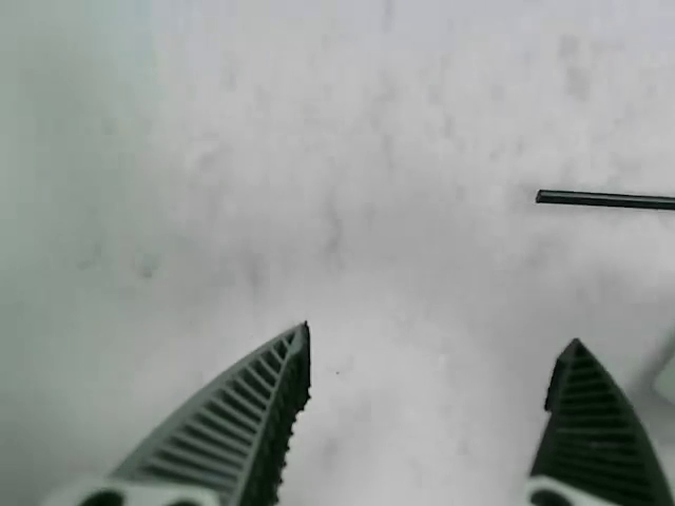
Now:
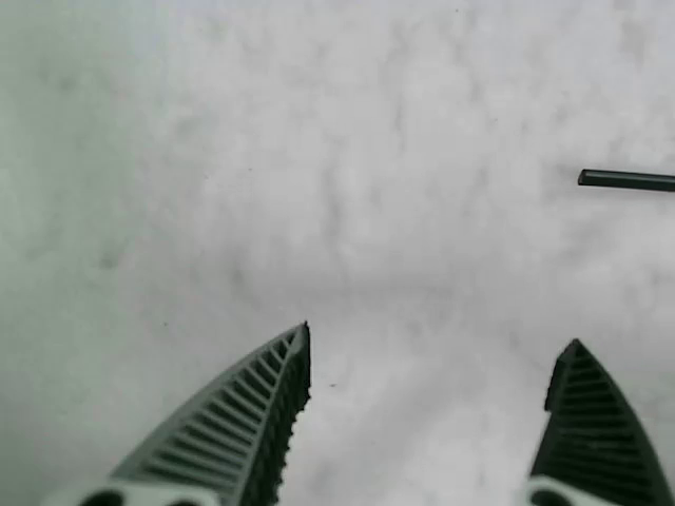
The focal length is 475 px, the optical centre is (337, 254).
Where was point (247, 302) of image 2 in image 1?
[261, 305]
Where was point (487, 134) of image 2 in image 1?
[460, 161]
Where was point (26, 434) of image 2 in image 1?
[71, 423]
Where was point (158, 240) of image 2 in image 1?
[185, 254]
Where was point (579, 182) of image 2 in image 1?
[537, 200]
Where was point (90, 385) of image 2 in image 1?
[127, 378]
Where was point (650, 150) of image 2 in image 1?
[596, 173]
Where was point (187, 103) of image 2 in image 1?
[208, 138]
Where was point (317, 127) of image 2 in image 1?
[318, 157]
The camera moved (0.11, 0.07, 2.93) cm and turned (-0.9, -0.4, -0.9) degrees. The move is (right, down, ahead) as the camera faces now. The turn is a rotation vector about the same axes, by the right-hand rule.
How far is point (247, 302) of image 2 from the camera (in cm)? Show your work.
Match in image 1: (261, 305)
Lens distortion: small
Corrected for the turn = (261, 305) rotated by (0.9, 0.4, 0.9) degrees = (264, 296)
Parallax in x = 264 − 247 = 17 px
Pixels from centre = 264 − 337 = -73 px
Depth = (focal length × move right − pixels from centre × move ahead) / parallax = (475 × 0.11 − (-73) × 2.93) / 17 = (52.25 − (-213.89)) / 17 = 266.14 / 17 = 15.7 cm
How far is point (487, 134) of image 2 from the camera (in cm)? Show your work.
Match in image 1: (460, 161)
Lens distortion: small
Corrected for the turn = (460, 161) rotated by (0.9, 0.4, 0.9) degrees = (465, 155)
Parallax in x = 465 − 487 = -22 px
Pixels from centre = 465 − 337 = 128 px
Depth = (focal length × move right − pixels from centre × move ahead) / parallax = (475 × 0.11 − 128 × 2.93) / (-22) = (52.25 − 375.04) / (-22) = -322.79 / (-22) = 14.7 cm
